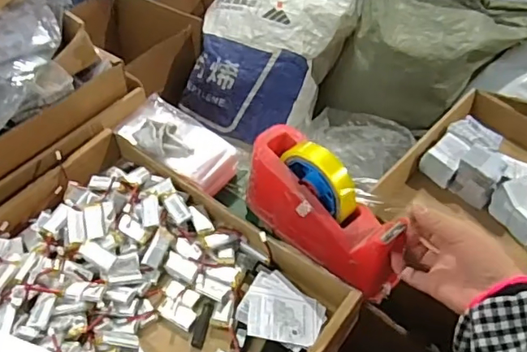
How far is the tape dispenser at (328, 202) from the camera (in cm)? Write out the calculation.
Opposite edges: (252, 148), (401, 252)
Actual size ≈ 19.9 cm
Size in pixels = √((401 - 252)² + (252 - 148)²) = 182 px
Focal length ≈ 520 px
Distance = focal length × actual size / size in pixels = 520 × 19.9 / 182 = 56.9 cm
